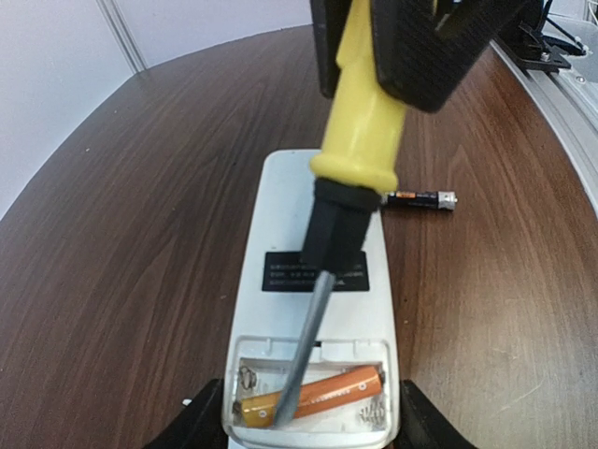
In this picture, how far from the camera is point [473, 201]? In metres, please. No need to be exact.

0.16m from the camera.

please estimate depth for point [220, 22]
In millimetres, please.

541mm.

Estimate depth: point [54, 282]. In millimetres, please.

Close to 205mm.

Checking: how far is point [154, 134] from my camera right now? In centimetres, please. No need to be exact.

32cm.

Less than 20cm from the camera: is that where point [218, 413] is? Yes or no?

Yes.

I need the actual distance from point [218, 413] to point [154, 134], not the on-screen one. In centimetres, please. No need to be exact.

Around 33cm.

